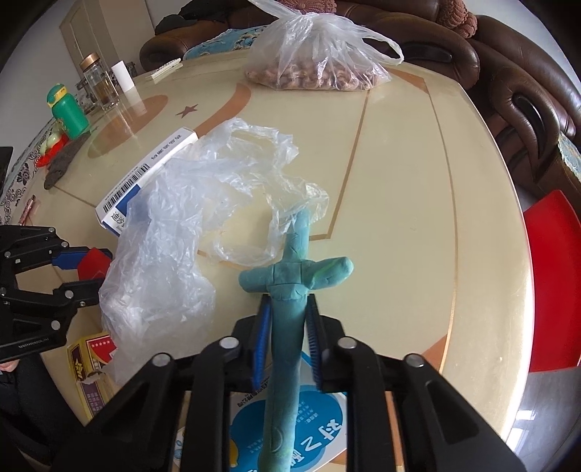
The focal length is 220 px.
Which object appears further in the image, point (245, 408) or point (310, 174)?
point (310, 174)

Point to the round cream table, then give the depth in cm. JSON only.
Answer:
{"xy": [417, 203], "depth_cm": 15.5}

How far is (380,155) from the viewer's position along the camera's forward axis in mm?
182

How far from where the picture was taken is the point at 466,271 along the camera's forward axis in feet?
0.413

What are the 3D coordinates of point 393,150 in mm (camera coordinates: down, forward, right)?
(-91, 184, 101)

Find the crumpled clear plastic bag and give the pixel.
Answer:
[170, 232]

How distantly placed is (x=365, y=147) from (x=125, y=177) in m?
0.200

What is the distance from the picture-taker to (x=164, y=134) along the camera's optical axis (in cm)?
23.9

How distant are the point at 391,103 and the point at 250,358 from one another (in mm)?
317

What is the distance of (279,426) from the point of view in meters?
0.073

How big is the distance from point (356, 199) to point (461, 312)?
0.116 metres

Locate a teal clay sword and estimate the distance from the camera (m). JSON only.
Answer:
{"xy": [288, 326], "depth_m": 0.099}

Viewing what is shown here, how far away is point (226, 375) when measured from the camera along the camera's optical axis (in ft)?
0.207

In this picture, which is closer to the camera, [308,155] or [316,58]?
[308,155]

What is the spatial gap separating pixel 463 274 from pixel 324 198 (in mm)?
122

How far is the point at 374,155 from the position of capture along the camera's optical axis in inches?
7.16

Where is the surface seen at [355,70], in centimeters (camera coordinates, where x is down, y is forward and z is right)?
(-24.0, 22.6, 9.3)

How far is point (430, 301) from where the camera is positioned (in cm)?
12.1

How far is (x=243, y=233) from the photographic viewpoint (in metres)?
0.155

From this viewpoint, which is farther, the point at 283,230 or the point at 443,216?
the point at 443,216
